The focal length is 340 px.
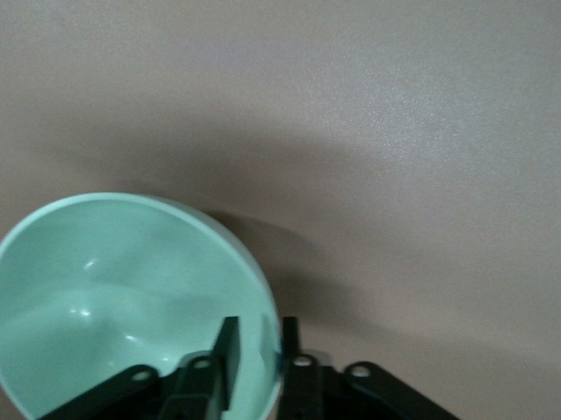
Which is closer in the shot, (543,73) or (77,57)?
(543,73)

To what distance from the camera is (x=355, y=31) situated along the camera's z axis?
154mm

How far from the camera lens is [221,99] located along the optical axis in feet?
0.549

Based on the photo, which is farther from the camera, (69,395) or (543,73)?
(69,395)

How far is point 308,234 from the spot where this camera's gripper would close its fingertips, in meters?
0.055

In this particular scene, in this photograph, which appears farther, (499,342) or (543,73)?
(499,342)

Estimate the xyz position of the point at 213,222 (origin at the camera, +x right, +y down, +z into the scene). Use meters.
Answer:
(-0.030, 0.005, 0.148)

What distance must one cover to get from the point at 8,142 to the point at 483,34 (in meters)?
0.246

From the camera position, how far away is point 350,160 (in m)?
0.167

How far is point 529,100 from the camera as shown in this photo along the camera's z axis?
152 millimetres

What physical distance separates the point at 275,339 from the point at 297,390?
4.9 centimetres

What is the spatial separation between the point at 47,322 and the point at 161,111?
0.125 m

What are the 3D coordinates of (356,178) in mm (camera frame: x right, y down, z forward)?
(37, -17, 168)

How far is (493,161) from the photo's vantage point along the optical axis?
160 mm

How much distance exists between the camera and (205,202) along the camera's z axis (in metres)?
0.180

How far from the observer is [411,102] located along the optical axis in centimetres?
15.8

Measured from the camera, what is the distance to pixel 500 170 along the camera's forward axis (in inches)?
6.30

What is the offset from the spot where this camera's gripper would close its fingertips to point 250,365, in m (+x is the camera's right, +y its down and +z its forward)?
(-0.006, 0.019, 0.009)

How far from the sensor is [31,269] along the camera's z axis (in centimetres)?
16.2

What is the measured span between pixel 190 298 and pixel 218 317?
19 millimetres

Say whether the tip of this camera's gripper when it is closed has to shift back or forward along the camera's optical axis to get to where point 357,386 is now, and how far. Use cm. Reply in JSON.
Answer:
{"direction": "back", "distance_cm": 6.1}

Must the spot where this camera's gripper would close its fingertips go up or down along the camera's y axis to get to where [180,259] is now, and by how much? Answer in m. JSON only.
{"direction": "up", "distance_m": 0.034}

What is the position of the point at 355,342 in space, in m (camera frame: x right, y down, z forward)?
(0.040, 0.073, 0.187)

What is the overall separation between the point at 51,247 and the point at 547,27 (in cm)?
24.7

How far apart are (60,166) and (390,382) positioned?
0.191 m
